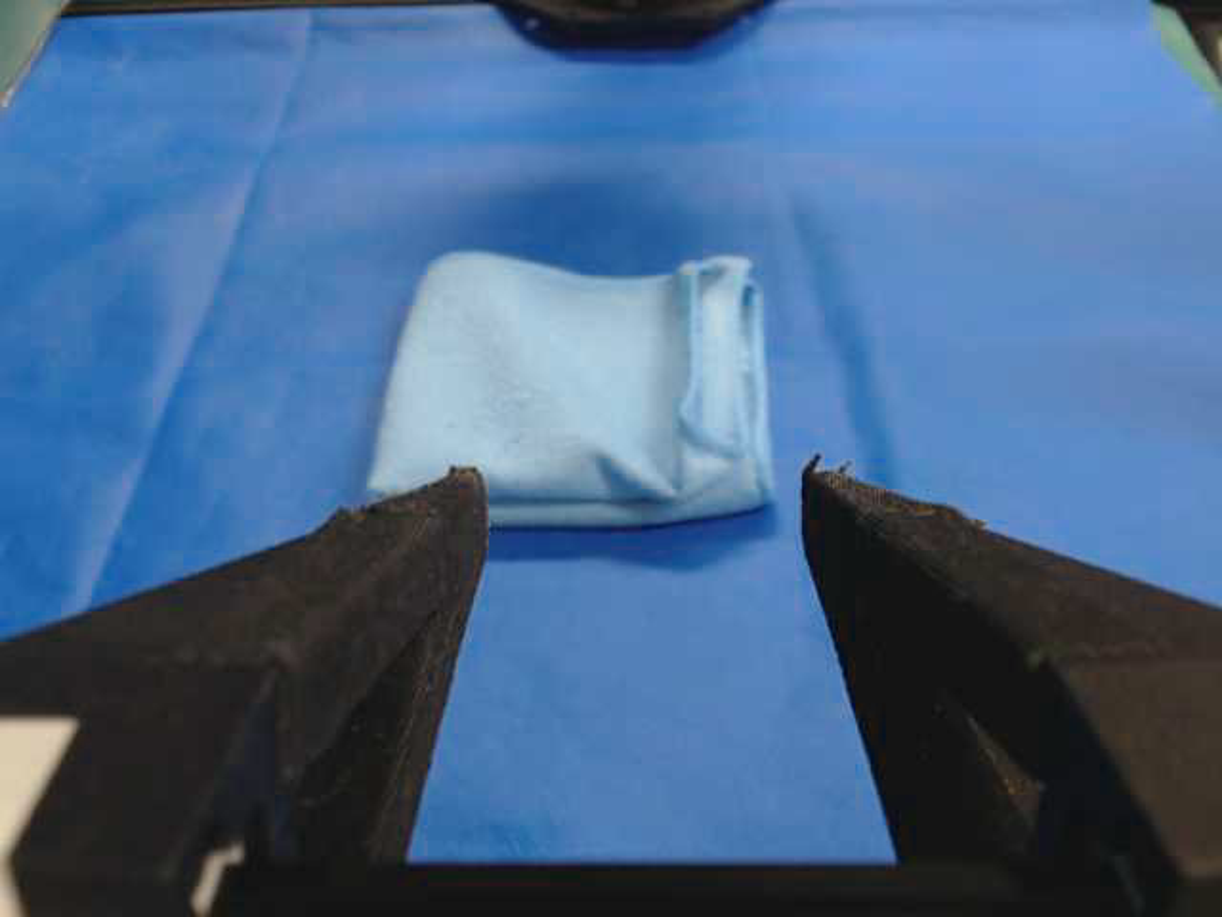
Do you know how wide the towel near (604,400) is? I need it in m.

0.145 m, roughly.

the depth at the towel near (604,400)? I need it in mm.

Approximately 448 mm.

